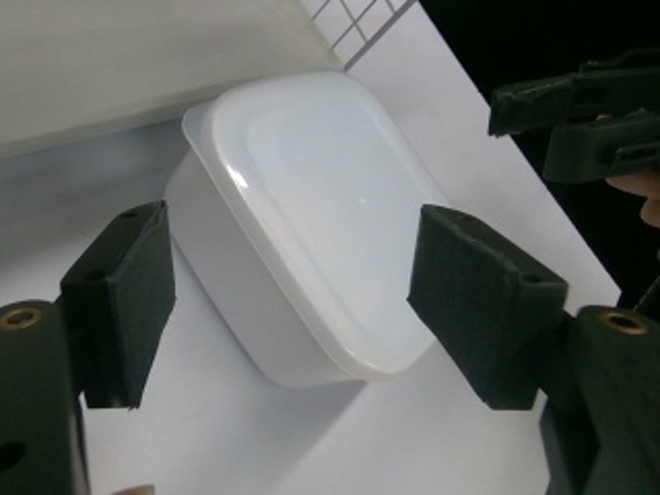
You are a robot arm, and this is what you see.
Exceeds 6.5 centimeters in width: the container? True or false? true
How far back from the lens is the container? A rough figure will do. approx. 17 centimeters
